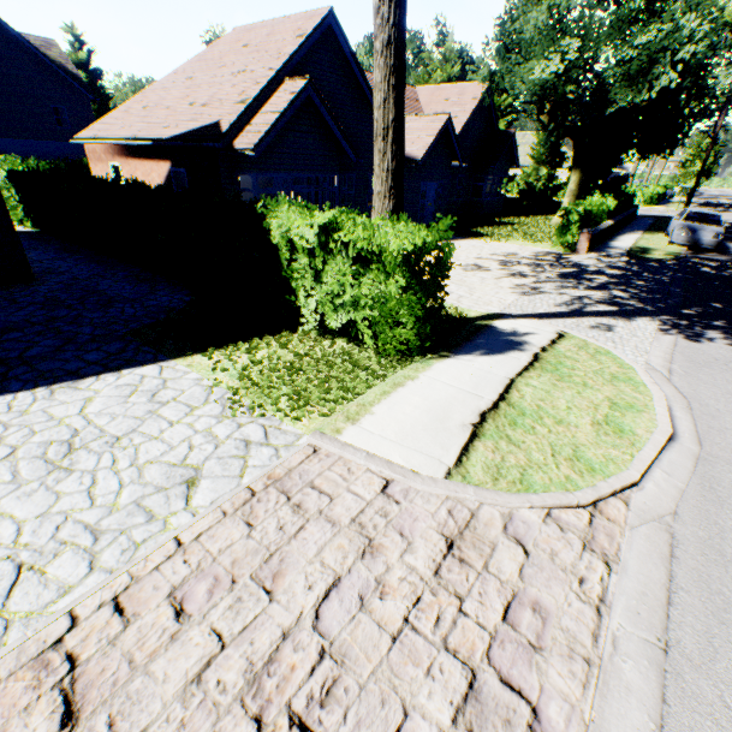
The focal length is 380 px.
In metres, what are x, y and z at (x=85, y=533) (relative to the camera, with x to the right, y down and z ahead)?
(-2.52, 1.51, 3.49)

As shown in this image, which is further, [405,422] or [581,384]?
[581,384]

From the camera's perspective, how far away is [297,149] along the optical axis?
1382cm

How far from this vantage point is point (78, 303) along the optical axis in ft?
28.6

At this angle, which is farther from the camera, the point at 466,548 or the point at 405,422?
the point at 405,422

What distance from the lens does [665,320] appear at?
9.05m

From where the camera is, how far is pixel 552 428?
495 centimetres

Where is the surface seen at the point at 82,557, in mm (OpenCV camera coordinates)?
(-2406, 1625, 3285)

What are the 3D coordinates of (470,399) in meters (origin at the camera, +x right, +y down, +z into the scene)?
(1.51, 0.49, 5.51)

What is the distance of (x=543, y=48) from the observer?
1742 cm

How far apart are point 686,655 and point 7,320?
11082 mm

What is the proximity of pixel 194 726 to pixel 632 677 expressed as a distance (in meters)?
2.85

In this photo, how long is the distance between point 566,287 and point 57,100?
42358 mm

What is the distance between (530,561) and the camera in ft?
10.8

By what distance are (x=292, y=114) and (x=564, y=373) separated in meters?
12.5

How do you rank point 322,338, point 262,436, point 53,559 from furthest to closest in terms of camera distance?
point 322,338, point 262,436, point 53,559

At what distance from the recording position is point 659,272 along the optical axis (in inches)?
531

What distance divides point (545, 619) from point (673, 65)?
25.4 m

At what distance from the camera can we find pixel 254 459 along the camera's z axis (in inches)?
173

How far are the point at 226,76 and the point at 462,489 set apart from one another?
56.2 ft

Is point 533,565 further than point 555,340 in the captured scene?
No

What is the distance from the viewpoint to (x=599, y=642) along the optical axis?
108 inches

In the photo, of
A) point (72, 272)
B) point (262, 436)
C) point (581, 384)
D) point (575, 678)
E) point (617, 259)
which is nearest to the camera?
point (575, 678)
